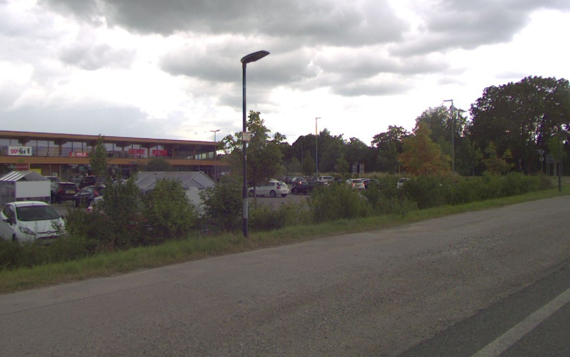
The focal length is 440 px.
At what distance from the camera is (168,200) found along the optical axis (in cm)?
1141

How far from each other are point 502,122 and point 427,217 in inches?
2795

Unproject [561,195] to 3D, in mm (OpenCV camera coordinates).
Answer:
(14227, 778, 25332)

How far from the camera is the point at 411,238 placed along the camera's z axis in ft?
33.8

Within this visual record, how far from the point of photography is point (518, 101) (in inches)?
3061

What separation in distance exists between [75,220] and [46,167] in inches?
2277

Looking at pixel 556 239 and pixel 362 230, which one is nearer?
pixel 556 239

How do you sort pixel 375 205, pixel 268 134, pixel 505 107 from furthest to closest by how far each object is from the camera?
1. pixel 505 107
2. pixel 375 205
3. pixel 268 134

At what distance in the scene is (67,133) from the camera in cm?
6717

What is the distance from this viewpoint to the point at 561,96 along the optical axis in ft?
270

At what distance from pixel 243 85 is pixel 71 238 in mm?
5176

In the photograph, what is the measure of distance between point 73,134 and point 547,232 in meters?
70.3

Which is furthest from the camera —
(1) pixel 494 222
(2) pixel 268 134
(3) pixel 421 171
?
(3) pixel 421 171

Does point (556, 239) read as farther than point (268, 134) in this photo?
No

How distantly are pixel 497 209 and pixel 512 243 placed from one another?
28.1 ft

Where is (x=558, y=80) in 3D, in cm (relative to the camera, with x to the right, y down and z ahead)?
(4501, -1586, 8017)

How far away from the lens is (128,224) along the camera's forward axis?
12780 millimetres

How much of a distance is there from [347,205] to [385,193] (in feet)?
11.4

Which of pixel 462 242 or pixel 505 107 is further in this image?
pixel 505 107

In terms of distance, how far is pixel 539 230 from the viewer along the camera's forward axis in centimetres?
1145

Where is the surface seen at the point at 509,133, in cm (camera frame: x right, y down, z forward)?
(3585, -713, 7730)

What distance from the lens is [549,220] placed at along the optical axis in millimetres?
13750

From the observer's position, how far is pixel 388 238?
409 inches
